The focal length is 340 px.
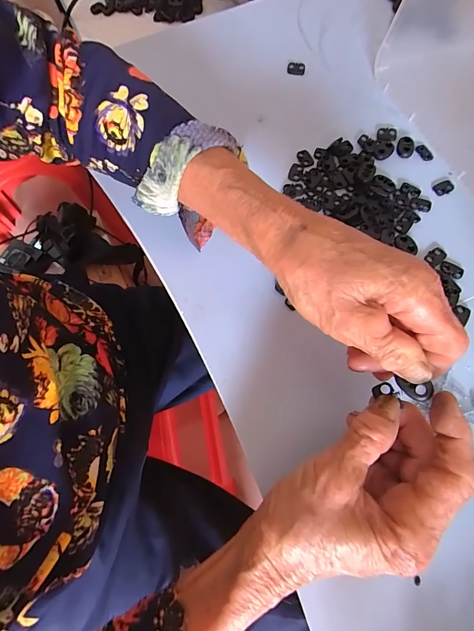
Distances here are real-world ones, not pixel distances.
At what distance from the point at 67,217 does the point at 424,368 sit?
0.771 metres

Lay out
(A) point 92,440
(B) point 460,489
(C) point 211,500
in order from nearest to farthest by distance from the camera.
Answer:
(B) point 460,489 → (A) point 92,440 → (C) point 211,500

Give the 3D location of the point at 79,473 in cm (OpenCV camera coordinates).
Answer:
(-13.0, 13.0, 28.4)

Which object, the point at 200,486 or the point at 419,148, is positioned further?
the point at 200,486

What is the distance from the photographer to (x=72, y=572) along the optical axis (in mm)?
292

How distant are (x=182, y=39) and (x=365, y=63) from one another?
206mm

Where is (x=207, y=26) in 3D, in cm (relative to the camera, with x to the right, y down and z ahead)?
(-3.3, -32.8, 39.0)

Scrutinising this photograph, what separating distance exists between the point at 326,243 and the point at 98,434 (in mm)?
252

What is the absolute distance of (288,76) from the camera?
1.201 feet

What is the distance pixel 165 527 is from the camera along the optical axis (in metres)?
0.365

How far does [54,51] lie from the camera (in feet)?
0.717

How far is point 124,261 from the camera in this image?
75.8cm

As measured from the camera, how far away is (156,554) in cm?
35.1

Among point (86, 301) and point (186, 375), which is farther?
point (186, 375)

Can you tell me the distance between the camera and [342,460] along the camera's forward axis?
0.180 metres

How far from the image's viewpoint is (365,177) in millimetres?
305

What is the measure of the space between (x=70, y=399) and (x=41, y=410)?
0.044 metres

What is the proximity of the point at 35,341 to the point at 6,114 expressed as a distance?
159mm

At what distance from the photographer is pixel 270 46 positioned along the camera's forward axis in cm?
38.2

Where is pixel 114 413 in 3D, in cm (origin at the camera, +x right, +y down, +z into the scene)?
(-11.6, 9.3, 32.6)

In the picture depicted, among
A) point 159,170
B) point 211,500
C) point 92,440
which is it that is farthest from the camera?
point 211,500

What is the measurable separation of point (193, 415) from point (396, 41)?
0.804m

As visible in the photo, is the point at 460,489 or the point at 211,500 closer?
the point at 460,489
